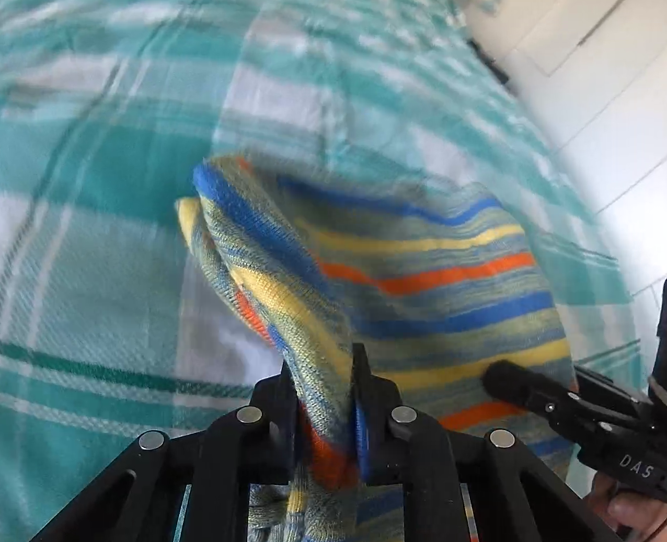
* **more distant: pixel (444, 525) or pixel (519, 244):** pixel (519, 244)
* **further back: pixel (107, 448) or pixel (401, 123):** pixel (401, 123)
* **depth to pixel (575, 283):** 360 millimeters
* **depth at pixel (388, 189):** 215 millimeters
